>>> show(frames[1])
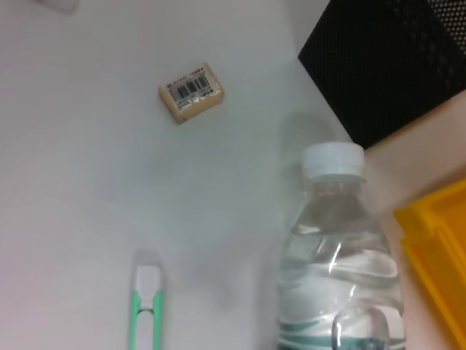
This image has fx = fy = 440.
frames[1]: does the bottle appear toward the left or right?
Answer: right
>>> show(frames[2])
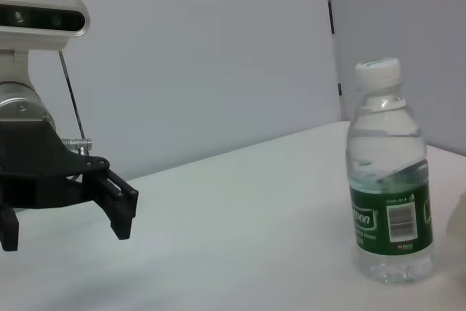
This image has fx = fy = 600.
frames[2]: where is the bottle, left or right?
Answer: right
